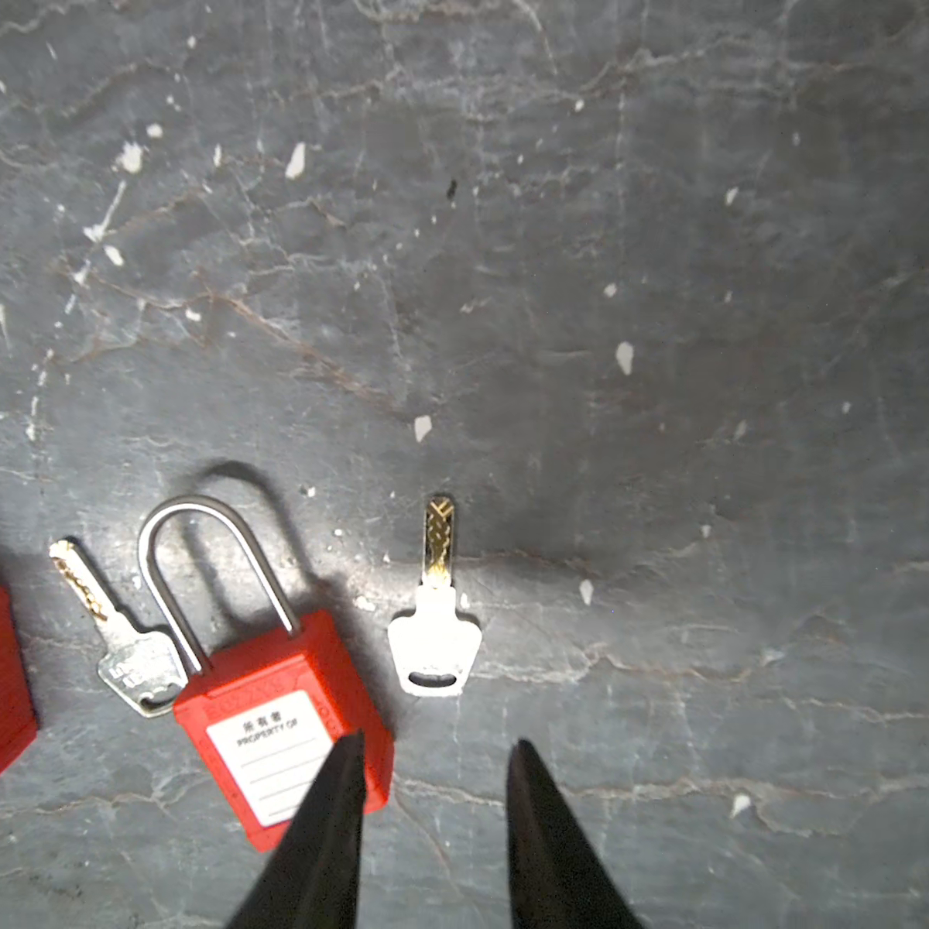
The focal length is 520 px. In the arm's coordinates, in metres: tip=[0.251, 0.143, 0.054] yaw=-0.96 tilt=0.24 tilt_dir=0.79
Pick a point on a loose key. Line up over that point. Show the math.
Loose key: at (433, 635)
Spot straight below the gripper: (436, 622)
Gap right in the picture: about -0.001 m
Gap up in the picture: about -0.004 m
Picture right, in the arm's axes = (cos(yaw), sin(yaw)) = (cos(-0.96), sin(-0.96)) = (0.574, -0.819)
Picture up, in the arm's axes = (-sin(yaw), cos(yaw)) = (0.819, 0.574)
Move = gap right * picture right + gap up * picture up = -0.001 * (0.574, -0.819) + (-0.004) * (0.819, 0.574) = (-0.004, -0.001) m
Goal = tip + move = (0.251, 0.143) + (-0.004, -0.001) = (0.247, 0.142) m
Distance to move = sqrt((-0.004)^2 + (-0.001)^2) = 0.004 m
Lined up before the move (within 0.02 m)? 0.004 < 0.02, so yes
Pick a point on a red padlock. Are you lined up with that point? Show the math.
Red padlock: at (255, 725)
Spot straight below the gripper: (436, 622)
Gap right in the picture: about -0.043 m
Gap up in the picture: about -0.015 m
Picture right, in the arm's axes = (cos(yaw), sin(yaw)) = (cos(-0.96), sin(-0.96)) = (0.574, -0.819)
Picture up, in the arm's axes = (-sin(yaw), cos(yaw)) = (0.819, 0.574)
Move = gap right * picture right + gap up * picture up = -0.043 * (0.574, -0.819) + (-0.015) * (0.819, 0.574) = (-0.037, 0.027) m
Goal = tip + move = (0.251, 0.143) + (-0.037, 0.027) = (0.214, 0.170) m
Distance to move = sqrt((-0.037)^2 + 0.027^2) = 0.046 m
Lined up (within 0.02 m)? 0.046 >= 0.02, so no
